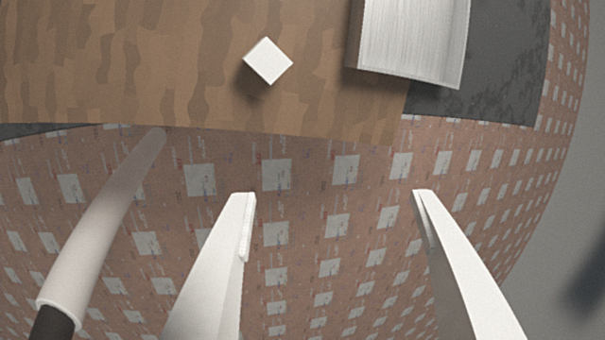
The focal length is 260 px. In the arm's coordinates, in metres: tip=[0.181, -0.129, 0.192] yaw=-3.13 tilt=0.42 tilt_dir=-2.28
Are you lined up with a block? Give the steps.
Block: pixel (267, 60)
Where the gripper would land: (268, 107)
Offset right in the image ≈ -0.003 m
Offset up in the image ≈ 0.042 m
Image right, in the arm's axes = (cos(yaw), sin(yaw)) = (cos(-3.13), sin(-3.13)) = (-1.000, -0.012)
Image up, in the arm's axes = (-sin(yaw), cos(yaw)) = (0.012, -1.000)
Move = offset right * image right + offset up * image up = -0.003 * (-1.000, -0.012) + 0.042 * (0.012, -1.000) = (0.004, -0.042) m
New position = tip + move = (0.181, -0.129) + (0.004, -0.042) = (0.185, -0.171) m
Distance to move = sqrt(0.004^2 + (-0.042)^2) = 0.042 m
Lined up (within 0.02 m)? 0.042 >= 0.02, so no
